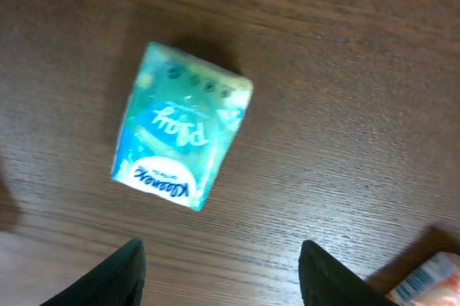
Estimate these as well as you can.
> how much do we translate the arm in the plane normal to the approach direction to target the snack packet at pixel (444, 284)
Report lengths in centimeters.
14.6 cm to the right / 8.2 cm down
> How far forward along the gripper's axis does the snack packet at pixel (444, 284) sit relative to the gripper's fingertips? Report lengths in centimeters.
5.7 cm
